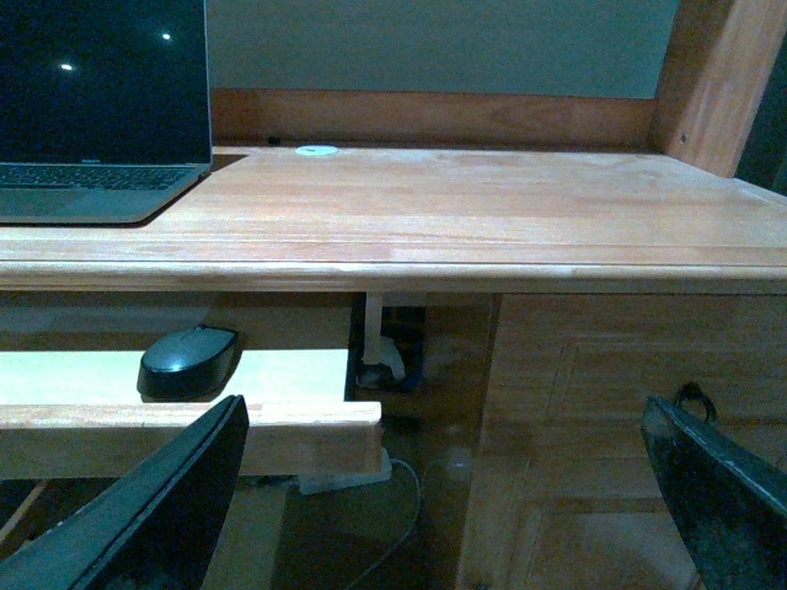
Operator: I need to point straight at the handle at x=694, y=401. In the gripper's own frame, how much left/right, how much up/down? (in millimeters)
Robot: 268 millimeters to the right and 235 millimeters down
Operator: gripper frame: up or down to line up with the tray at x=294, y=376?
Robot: down
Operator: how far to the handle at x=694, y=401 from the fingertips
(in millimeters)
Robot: 445 millimeters
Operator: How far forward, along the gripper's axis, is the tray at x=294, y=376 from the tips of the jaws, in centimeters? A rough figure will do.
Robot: 21 centimeters
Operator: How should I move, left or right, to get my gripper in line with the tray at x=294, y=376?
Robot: left
